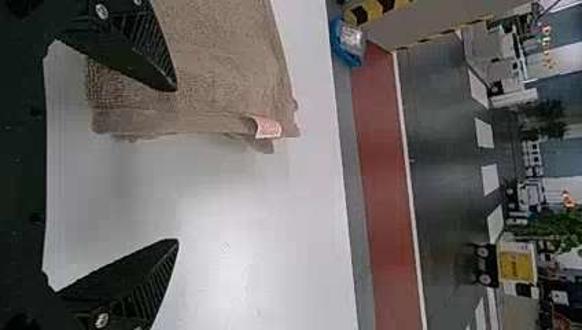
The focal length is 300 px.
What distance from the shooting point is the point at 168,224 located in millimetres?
232

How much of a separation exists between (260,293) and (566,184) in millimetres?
14608

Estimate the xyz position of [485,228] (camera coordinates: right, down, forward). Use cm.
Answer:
(331.4, 113.7, 516.4)

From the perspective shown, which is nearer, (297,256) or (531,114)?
(297,256)

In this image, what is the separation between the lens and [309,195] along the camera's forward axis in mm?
348

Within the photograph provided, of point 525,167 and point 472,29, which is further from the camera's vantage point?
point 525,167

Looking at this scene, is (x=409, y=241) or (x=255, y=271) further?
(x=409, y=241)

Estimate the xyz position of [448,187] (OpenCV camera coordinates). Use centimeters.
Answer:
(191.8, 30.0, 372.7)

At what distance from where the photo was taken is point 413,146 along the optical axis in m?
2.971

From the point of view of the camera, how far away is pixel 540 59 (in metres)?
10.446

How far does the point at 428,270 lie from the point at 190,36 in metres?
3.250

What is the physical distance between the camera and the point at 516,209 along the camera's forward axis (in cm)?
740.1

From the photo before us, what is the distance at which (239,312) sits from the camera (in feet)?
0.877

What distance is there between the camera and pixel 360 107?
2.244 meters

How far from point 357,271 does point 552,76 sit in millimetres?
13092

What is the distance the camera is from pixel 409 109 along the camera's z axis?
301.7cm

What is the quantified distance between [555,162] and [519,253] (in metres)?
9.861

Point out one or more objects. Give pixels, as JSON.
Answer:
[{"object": "tag", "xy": [268, 128]}]
